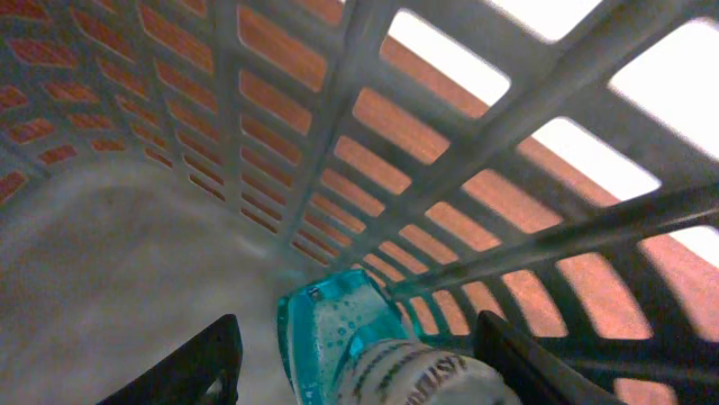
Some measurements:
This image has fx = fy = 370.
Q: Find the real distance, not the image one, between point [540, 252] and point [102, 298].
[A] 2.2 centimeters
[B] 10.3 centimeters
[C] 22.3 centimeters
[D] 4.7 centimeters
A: [C] 22.3 centimeters
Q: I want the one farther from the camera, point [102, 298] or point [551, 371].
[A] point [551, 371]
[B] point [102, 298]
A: [B] point [102, 298]
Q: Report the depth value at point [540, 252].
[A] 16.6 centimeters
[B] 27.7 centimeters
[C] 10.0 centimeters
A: [C] 10.0 centimeters
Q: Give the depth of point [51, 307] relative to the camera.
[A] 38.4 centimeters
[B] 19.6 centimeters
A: [B] 19.6 centimeters
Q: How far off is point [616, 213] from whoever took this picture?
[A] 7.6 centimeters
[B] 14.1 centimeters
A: [A] 7.6 centimeters
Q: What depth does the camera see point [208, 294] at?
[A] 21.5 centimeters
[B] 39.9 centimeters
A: [A] 21.5 centimeters
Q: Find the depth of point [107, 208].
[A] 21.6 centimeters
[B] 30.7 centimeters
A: [A] 21.6 centimeters
